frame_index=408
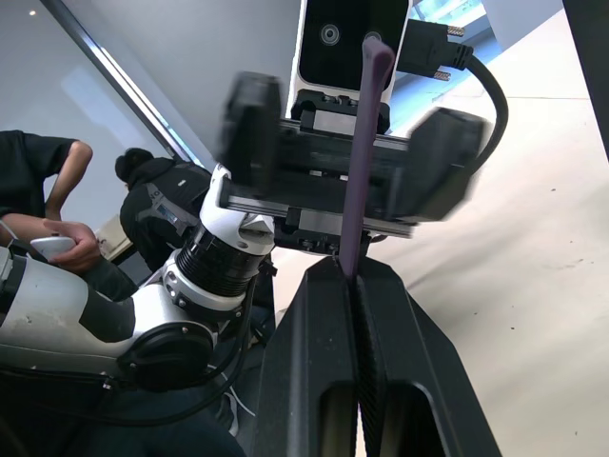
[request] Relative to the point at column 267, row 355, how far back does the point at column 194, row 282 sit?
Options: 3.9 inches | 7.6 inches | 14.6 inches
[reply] 7.6 inches
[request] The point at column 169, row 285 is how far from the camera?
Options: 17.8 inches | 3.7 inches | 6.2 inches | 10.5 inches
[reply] 10.5 inches
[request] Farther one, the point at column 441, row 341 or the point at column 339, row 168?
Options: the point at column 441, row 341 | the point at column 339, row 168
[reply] the point at column 339, row 168
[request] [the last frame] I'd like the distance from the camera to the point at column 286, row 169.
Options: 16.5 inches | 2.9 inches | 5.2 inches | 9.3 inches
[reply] 5.2 inches
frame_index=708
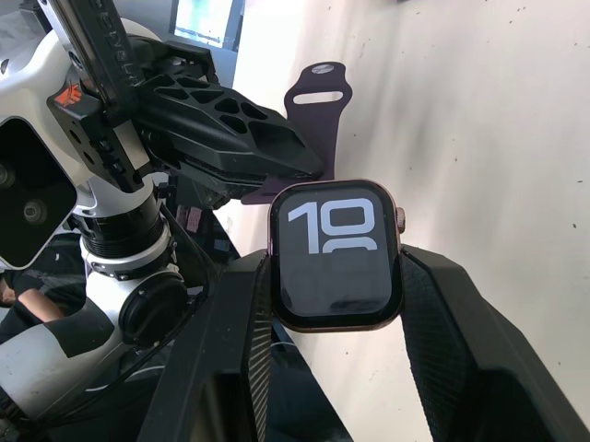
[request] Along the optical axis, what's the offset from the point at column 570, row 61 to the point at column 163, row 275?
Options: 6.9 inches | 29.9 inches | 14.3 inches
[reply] 6.9 inches
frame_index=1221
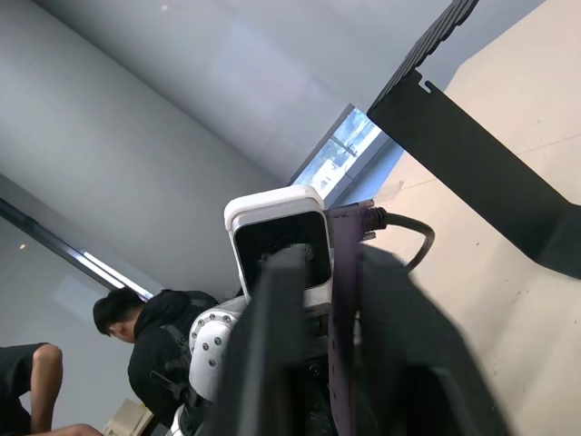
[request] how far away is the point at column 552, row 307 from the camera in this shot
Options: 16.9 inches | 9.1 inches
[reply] 9.1 inches
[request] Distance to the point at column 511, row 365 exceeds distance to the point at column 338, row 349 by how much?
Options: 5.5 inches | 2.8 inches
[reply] 5.5 inches
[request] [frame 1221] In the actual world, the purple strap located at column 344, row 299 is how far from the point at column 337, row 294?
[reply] 0.2 inches
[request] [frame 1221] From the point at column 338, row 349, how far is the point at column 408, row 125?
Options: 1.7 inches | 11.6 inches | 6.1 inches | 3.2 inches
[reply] 6.1 inches
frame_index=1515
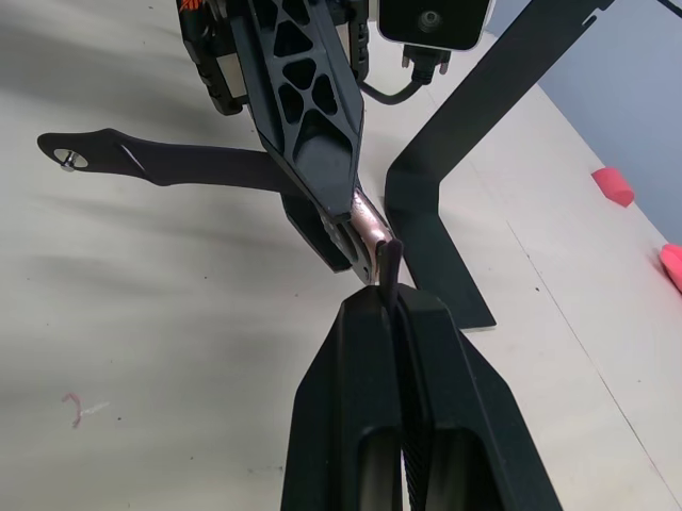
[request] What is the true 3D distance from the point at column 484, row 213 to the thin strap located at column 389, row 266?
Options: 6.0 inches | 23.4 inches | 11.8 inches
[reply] 11.8 inches
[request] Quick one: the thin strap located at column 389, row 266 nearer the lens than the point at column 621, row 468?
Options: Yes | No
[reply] Yes
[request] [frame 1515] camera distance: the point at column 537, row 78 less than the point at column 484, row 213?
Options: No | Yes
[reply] Yes
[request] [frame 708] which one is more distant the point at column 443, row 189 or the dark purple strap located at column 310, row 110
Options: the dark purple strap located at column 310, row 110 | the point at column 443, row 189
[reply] the point at column 443, row 189
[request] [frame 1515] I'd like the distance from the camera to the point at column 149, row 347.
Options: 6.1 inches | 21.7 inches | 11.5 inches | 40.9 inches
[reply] 6.1 inches
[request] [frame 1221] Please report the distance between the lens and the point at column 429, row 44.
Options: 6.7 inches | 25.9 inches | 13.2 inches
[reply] 6.7 inches
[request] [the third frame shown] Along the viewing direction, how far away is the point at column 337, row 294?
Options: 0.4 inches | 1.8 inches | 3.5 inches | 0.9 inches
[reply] 3.5 inches
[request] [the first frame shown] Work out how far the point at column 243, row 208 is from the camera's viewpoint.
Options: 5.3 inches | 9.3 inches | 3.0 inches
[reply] 5.3 inches
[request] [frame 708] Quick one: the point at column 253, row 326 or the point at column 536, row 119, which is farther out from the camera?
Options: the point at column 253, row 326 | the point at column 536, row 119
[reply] the point at column 536, row 119
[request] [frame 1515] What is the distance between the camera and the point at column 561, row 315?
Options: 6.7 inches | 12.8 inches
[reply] 12.8 inches
